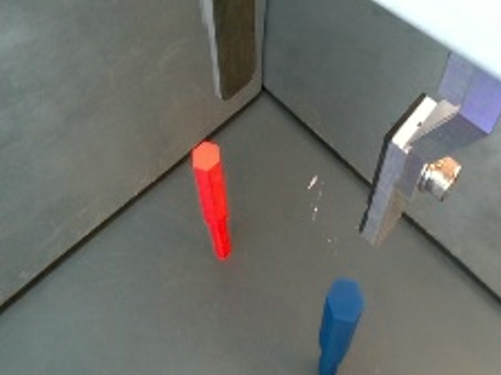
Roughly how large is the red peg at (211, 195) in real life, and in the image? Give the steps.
Physical size ≈ 10.0 cm
Edges: (203, 143), (221, 259)
Apparent size = √((221 − 203)² + (259 − 143)²) = 117 px
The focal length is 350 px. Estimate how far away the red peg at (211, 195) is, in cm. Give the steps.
Depth = focal length × physical size ÷ apparent size = 350 × 10.0 ÷ 117 = 29.9 cm
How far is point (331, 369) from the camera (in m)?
0.26
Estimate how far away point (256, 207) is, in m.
0.36
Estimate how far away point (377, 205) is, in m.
0.12
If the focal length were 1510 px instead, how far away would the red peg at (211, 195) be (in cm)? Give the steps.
Depth = focal length × physical size ÷ apparent size = 1510 × 10.0 ÷ 117 = 129.1 cm
